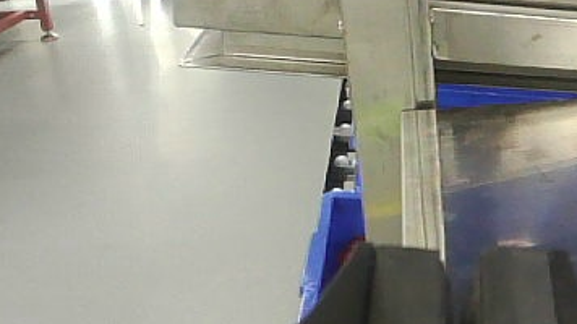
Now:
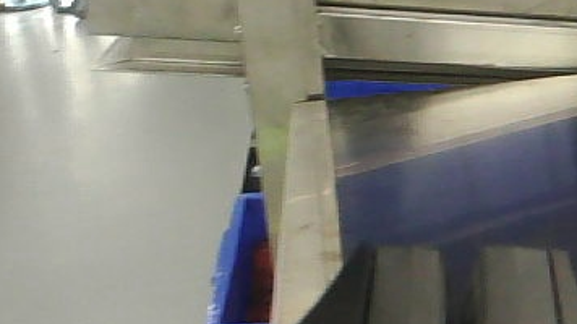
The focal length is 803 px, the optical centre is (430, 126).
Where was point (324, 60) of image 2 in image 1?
[437, 63]
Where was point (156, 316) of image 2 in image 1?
[233, 307]
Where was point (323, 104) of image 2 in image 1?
[433, 113]
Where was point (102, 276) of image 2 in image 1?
[181, 261]
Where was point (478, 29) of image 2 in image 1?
out of view
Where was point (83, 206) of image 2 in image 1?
[164, 186]
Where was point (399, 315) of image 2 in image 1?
on the gripper
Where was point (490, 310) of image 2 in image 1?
on the gripper
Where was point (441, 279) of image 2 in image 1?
on the gripper
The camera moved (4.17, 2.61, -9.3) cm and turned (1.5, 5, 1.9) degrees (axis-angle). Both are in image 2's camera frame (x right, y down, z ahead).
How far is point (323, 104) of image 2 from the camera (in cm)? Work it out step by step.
Same point in image 1: (433, 113)
Lens distortion: small
Corrected for the turn = (433, 113) rotated by (-1.5, -5, -1.9) degrees = (363, 135)
Parallax in x = 363 - 323 = 40 px
Pixels from centre = 363 - 430 = -67 px
Depth = (focal length * move right - pixels from centre * move ahead) / parallax = (803 * 4.17 - (-67) * (-9.3)) / 40 = (3348.51 - 623.1) / 40 = 2725.41 / 40 = 68.1 cm
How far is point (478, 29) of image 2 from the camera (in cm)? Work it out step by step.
Same point in image 1: out of view, so can't triangulate
Estimated depth: about 70.3 cm
